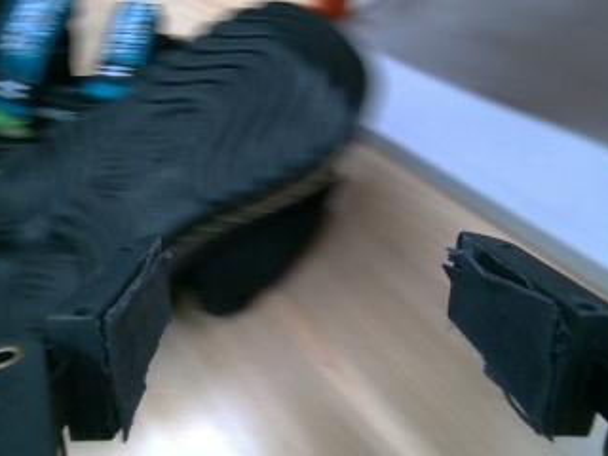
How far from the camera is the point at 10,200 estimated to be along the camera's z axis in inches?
5.95

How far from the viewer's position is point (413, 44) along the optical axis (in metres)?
0.247

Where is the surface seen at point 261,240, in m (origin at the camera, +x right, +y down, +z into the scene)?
(-0.017, 0.005, 0.166)

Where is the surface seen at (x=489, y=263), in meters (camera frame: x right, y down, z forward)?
(0.038, 0.007, 0.088)

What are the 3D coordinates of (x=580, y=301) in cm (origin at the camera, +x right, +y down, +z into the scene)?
(4.5, 1.2, 7.1)

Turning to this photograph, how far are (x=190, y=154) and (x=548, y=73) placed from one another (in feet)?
0.618

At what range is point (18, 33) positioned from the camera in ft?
0.590

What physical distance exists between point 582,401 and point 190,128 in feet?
0.442

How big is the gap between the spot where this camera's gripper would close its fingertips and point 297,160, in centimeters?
4.3

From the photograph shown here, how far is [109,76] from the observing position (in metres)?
0.191

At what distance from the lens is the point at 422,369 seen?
6.02 inches

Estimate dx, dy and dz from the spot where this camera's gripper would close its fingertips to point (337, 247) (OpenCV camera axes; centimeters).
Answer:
(1.4, 0.2, 7.2)

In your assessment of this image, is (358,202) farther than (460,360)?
Yes

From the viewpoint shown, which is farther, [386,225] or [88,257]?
[386,225]

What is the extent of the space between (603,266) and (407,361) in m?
0.078

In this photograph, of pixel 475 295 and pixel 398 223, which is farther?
pixel 398 223

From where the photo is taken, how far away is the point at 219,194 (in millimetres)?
140

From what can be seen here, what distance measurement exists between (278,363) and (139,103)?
117 mm

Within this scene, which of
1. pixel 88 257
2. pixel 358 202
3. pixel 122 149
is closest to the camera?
pixel 88 257

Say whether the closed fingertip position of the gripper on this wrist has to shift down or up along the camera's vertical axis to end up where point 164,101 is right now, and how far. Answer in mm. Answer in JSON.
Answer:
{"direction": "up", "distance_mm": 56}

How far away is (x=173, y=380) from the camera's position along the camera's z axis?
0.528 feet

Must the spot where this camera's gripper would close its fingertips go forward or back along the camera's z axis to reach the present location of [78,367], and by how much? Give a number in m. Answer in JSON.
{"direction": "back", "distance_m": 0.049}

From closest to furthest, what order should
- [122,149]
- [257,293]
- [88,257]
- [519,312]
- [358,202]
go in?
[519,312] < [88,257] < [122,149] < [257,293] < [358,202]

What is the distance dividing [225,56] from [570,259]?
0.154 meters

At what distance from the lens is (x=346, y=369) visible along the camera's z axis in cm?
15.6

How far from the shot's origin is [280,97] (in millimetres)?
152

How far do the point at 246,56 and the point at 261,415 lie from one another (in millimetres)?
135
